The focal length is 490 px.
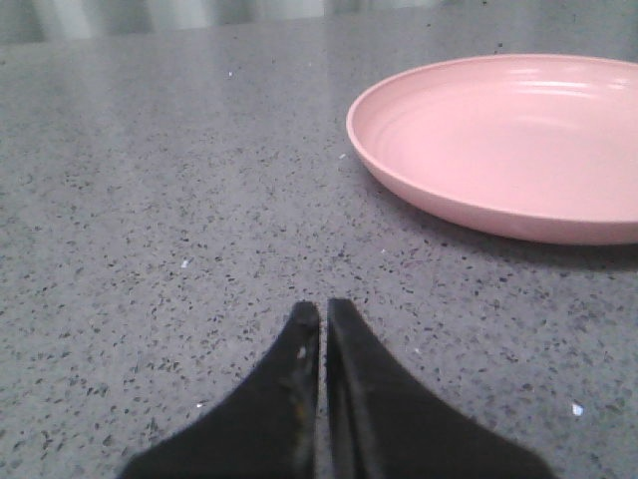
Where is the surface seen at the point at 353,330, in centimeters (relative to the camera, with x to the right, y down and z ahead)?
(0.7, 2.1, 9.5)

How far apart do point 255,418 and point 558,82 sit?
329 millimetres

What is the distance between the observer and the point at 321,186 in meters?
0.270

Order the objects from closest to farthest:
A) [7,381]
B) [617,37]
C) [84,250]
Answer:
[7,381], [84,250], [617,37]

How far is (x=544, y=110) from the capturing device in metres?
0.315

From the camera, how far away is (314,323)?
0.099 metres

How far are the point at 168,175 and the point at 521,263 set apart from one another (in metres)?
0.199

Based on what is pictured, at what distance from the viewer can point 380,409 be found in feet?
0.221

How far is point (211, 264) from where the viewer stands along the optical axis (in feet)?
0.716

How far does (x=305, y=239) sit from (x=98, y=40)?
19.34 inches

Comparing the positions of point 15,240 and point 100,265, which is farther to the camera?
point 15,240

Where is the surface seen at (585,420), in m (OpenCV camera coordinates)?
(0.079, 0.060, 0.147)

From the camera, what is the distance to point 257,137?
33.1 cm

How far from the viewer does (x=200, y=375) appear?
0.554 ft

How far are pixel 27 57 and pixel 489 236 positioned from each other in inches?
21.19

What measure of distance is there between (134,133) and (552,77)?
0.943ft

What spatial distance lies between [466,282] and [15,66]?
521mm

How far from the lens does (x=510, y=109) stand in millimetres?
323

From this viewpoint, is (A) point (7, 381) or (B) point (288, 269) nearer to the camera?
(A) point (7, 381)

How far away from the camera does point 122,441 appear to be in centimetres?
15.0

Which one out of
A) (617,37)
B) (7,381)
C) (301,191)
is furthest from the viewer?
(617,37)

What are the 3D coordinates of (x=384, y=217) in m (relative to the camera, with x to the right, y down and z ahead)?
(0.032, -0.001, 0.241)

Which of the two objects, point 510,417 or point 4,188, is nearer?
point 510,417
